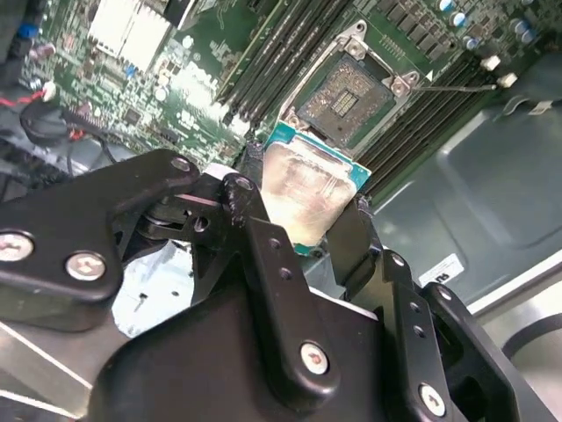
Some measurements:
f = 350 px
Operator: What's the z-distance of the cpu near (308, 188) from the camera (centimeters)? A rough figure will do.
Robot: It's roughly 15cm from the lens.
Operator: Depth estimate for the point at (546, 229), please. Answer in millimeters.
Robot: That's 186mm.
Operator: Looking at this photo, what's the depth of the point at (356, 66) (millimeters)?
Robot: Close to 256mm.
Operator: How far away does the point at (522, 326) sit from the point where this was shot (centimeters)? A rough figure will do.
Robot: Around 32cm.
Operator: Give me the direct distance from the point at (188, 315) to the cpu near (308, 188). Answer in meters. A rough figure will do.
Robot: The distance is about 0.09m.
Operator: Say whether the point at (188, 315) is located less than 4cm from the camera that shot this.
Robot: no
